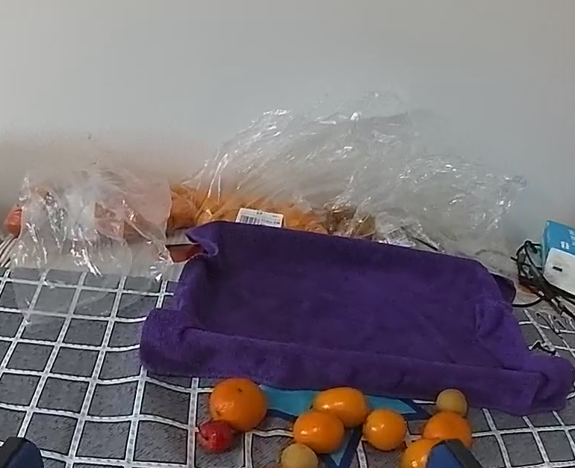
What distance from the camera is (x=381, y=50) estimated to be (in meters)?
0.597

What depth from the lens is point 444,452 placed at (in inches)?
3.90

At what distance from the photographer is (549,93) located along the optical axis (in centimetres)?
63.6

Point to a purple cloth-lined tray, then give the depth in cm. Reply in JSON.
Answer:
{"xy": [347, 300], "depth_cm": 47.6}

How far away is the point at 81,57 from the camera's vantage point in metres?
0.554

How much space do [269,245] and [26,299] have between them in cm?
26.9

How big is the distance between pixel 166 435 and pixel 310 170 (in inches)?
16.06

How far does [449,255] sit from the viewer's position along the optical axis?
1.766 feet

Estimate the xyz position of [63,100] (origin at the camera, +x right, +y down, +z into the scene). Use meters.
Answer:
(-0.304, -0.199, 0.574)

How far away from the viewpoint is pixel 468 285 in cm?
52.4

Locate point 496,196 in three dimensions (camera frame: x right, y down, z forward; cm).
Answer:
(28.1, -5.9, 57.4)

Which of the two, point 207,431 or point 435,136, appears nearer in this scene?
point 207,431

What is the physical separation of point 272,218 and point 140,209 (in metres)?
0.161

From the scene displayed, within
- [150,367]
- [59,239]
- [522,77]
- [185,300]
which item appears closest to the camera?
[150,367]

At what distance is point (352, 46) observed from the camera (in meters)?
0.591

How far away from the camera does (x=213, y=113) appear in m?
0.611

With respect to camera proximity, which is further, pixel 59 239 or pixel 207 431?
pixel 59 239

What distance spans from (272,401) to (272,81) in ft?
1.400
